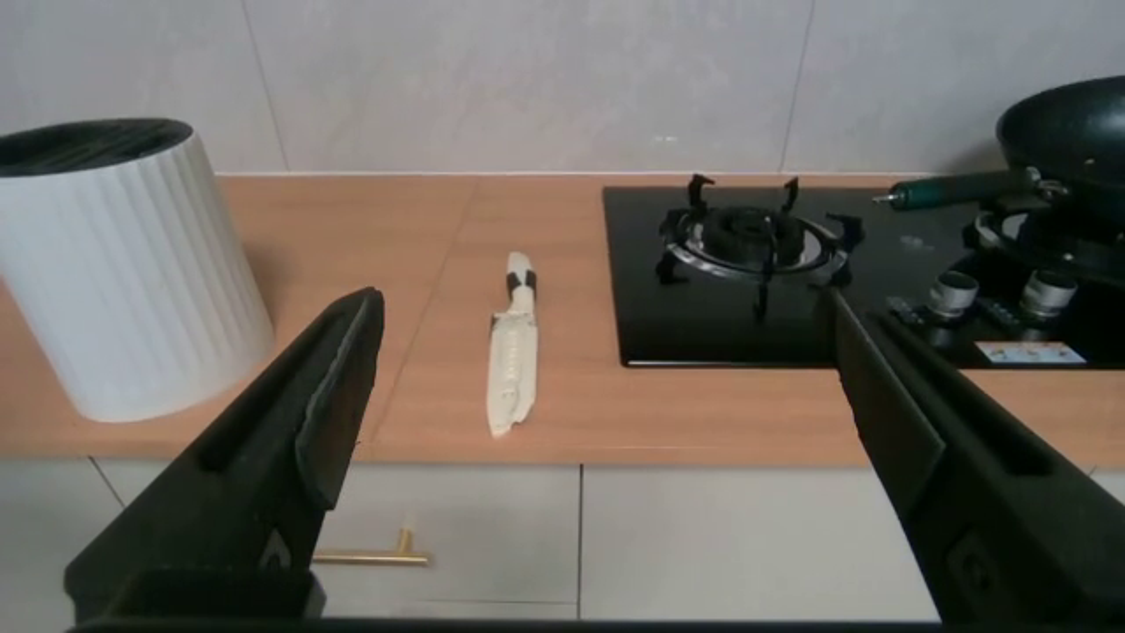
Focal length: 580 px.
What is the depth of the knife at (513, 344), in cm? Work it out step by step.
Actual span ≈ 3.9 cm
Edge pixels: (488, 343), (537, 346)
Apparent span = √((537 − 488)² + (346 − 343)²) = 49 px
Distance = focal length × actual span / apparent span = 580 × 3.9 / 49 = 46.2 cm
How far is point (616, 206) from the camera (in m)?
0.678
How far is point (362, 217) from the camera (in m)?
0.670
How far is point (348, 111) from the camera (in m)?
0.877
